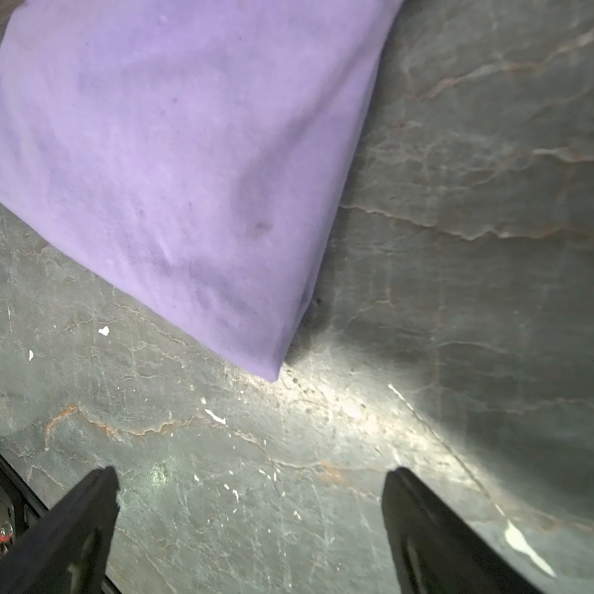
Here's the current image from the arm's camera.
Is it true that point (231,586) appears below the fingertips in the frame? Yes.
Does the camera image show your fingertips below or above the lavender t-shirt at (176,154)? The fingertips appear below the lavender t-shirt at (176,154) in the camera image.
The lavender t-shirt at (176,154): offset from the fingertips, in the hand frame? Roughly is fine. To get to the lavender t-shirt: 3 centimetres to the left, 8 centimetres up and 7 centimetres forward.
